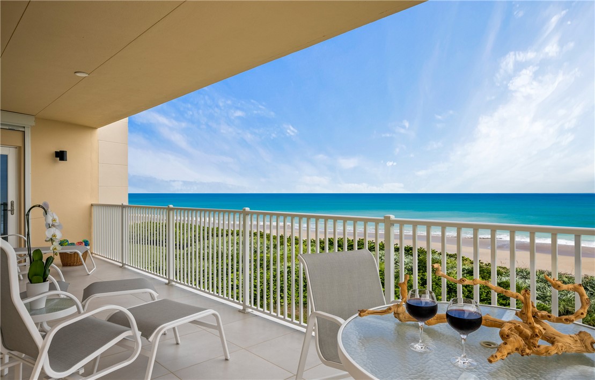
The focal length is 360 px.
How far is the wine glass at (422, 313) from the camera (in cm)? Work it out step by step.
Opposite edges: (421, 289), (421, 352)
True size ~ 20.9 cm
Apparent size = 352 - 289 = 63 px
Depth = focal length * true size / apparent size = 360 * 20.9 / 63 = 119.4 cm
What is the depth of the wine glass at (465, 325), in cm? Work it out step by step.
Opposite edges: (463, 298), (463, 368)
True size ~ 20.6 cm
Apparent size = 368 - 298 = 70 px
Depth = focal length * true size / apparent size = 360 * 20.6 / 70 = 105.9 cm
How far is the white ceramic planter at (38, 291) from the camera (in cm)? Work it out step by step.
Opposite edges: (37, 283), (37, 309)
True size ~ 15.1 cm
Apparent size = 309 - 283 = 26 px
Depth = focal length * true size / apparent size = 360 * 15.1 / 26 = 209.1 cm
